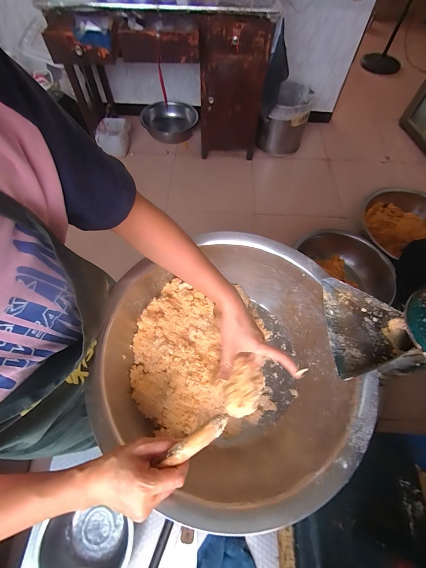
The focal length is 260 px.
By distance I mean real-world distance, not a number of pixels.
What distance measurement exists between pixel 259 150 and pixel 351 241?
1.057m

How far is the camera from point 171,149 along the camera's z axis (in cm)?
192.6

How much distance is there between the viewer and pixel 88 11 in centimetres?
127.1

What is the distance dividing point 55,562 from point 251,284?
69.1 cm

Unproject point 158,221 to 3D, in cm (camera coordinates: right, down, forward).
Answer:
(-8.0, -9.2, 37.7)

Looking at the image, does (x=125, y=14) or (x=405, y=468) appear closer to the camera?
(x=405, y=468)

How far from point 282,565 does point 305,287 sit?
0.581 metres

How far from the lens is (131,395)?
1.522 ft

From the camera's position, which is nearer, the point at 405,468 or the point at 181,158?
the point at 405,468

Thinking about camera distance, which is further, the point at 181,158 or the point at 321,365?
the point at 181,158

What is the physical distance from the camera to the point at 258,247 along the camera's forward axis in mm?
534

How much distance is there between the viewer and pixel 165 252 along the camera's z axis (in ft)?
1.294

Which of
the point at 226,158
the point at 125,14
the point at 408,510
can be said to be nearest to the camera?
the point at 408,510

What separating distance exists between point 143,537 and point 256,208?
1.631 metres

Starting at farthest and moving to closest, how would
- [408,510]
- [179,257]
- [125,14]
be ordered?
1. [125,14]
2. [408,510]
3. [179,257]

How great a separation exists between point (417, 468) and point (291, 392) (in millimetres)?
427

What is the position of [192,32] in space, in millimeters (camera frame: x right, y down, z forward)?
(-101, -1244, 1263)

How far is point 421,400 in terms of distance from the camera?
87.4 centimetres

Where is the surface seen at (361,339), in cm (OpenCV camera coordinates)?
(24.3, 9.2, 41.9)

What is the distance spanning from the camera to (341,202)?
6.078 ft

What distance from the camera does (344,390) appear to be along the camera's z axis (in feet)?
1.409

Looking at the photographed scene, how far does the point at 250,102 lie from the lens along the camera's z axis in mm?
1612

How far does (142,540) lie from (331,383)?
53.2 centimetres
